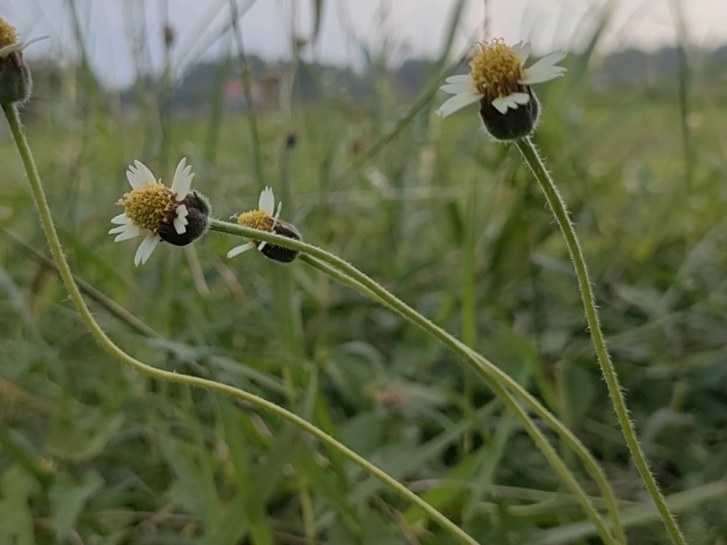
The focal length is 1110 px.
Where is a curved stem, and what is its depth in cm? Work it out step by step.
Pixel: (459, 350)
Edges: (214, 219), (624, 537)
Apparent span = √((624 - 214)² + (537 - 219)²) = 519 px
True span ≈ 5.8 cm
Depth = focal length × true span / apparent span = 1110 × 5.8 / 519 = 12.4 cm
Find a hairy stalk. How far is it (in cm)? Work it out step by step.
Pixel: (177, 376)
Edges: (3, 109), (476, 543)
Apparent span = √((476 - 3)² + (543 - 109)²) = 642 px
True span ≈ 7.0 cm
Depth = focal length × true span / apparent span = 1110 × 7.0 / 642 = 12.1 cm
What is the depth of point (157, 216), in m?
0.124
